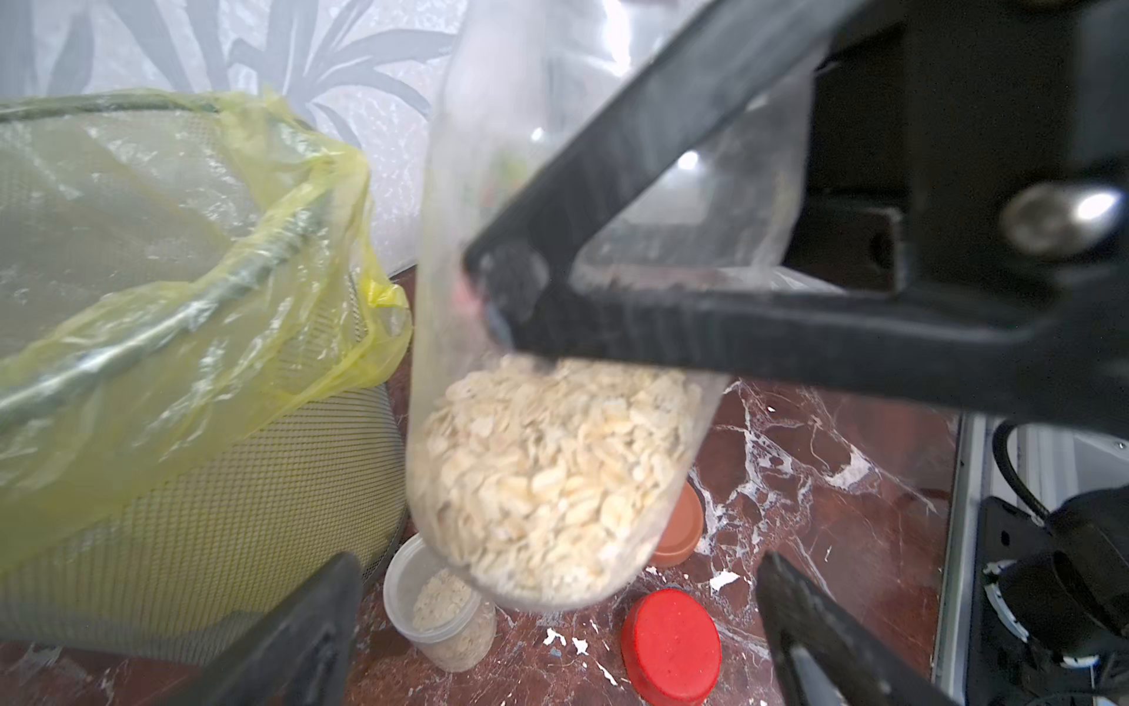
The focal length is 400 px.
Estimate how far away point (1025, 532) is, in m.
0.370
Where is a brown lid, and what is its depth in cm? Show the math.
Pixel: (680, 538)
Edge pixels: (667, 566), (698, 497)
Apparent span = sqrt((698 - 667)^2 + (566 - 497)^2) = 76 px
Actual span: about 6.5 cm
Depth = focal length * actual span / apparent span = 400 * 6.5 / 76 = 34.2 cm
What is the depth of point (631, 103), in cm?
4.4
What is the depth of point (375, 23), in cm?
46.8
